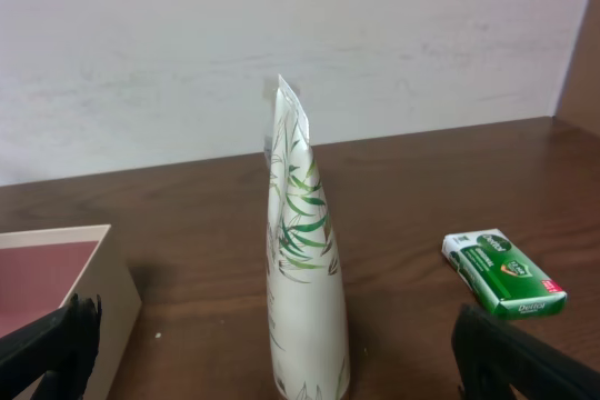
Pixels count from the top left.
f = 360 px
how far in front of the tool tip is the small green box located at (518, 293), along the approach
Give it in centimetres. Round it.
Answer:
15cm
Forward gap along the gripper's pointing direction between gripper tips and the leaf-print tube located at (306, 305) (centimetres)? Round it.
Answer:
7cm
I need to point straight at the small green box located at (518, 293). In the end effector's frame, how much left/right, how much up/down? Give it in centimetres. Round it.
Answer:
right 18cm, then down 11cm
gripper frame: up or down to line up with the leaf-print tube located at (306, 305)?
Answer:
down
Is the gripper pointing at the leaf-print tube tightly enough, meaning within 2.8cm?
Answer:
no
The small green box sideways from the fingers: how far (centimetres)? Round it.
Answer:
right 18cm
